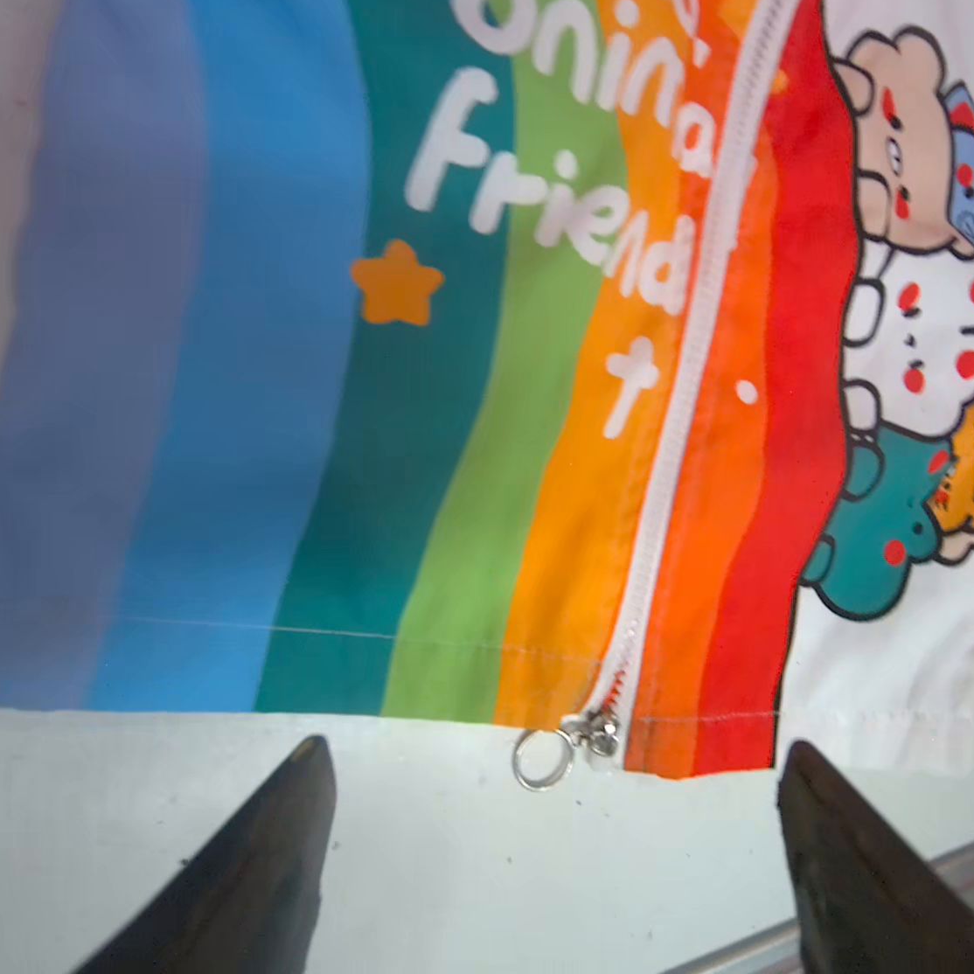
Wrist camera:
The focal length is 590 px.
[INFO] sideways alignment to the white plastic zipper: Right by 17 mm
[INFO] the white plastic zipper depth along approach from fingertips: 74 mm
